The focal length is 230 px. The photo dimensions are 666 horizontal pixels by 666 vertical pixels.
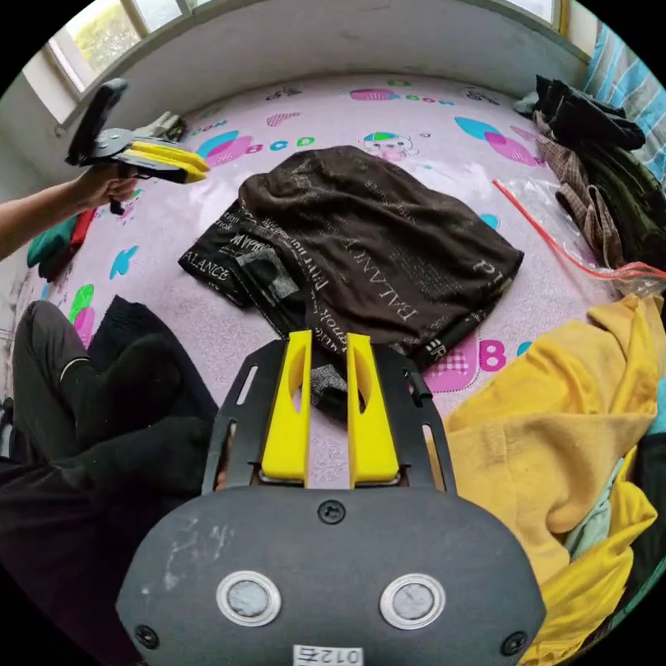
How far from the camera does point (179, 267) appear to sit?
1.138ft

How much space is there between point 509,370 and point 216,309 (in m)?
0.394

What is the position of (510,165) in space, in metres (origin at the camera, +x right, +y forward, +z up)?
(0.401, 0.342, 0.373)

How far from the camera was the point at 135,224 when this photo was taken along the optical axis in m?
0.424

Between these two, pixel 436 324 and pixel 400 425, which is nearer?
pixel 400 425

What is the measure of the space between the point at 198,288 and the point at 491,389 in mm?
424

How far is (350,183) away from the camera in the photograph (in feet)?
0.998

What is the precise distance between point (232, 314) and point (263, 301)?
0.171 feet

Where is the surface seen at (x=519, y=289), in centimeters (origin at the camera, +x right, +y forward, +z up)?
(27.4, 27.0, 6.3)

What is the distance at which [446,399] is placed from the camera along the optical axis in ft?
0.802

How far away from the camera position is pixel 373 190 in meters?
0.295

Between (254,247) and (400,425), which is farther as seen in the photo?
(254,247)

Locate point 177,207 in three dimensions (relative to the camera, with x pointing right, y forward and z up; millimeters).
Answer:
(-350, 404, 281)

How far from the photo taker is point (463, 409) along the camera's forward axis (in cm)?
21.5

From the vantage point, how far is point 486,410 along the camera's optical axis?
0.638 ft

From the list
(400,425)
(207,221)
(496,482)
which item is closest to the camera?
(400,425)

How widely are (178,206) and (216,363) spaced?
0.397 meters

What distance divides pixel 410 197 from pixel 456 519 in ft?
1.145

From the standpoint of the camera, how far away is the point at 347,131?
41.1 cm

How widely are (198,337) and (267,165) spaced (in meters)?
0.376

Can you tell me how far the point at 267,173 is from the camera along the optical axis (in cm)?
34.1

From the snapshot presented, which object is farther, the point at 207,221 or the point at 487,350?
the point at 207,221

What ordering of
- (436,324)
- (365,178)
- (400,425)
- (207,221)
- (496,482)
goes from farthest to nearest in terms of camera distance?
(207,221), (365,178), (436,324), (496,482), (400,425)
